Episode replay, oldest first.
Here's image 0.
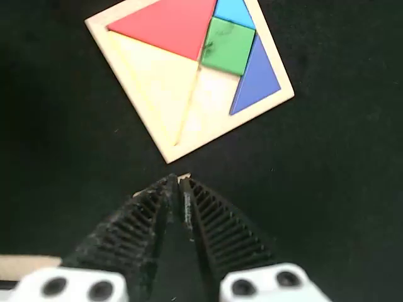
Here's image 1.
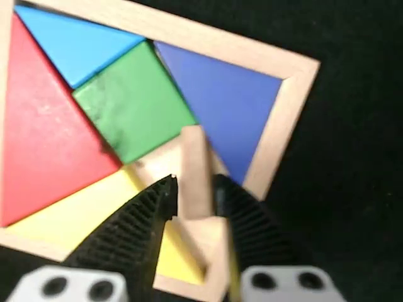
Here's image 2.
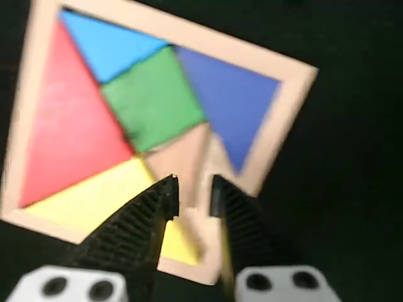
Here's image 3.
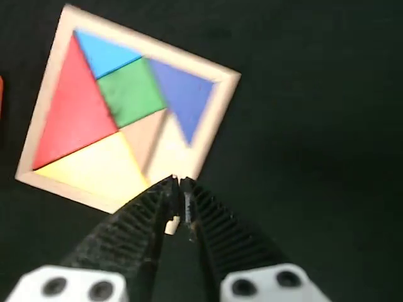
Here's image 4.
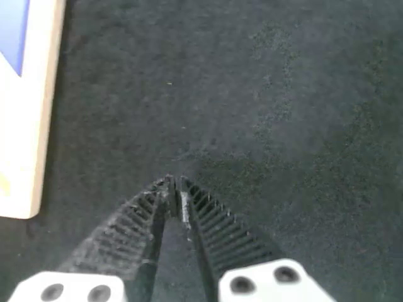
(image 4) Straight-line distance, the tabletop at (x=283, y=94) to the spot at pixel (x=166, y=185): 7.3 cm.
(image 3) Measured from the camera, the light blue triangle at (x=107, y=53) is 19.2 cm away.
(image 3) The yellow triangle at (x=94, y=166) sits 20.5 cm from the camera.
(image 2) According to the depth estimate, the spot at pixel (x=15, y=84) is 13.8 cm from the camera.
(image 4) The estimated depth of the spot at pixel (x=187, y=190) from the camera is 12.1 cm.
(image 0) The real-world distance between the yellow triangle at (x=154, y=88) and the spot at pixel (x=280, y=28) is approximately 11.8 cm.
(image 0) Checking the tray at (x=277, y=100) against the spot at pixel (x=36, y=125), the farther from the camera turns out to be the tray at (x=277, y=100).
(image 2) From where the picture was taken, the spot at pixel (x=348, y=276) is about 16.0 cm away.
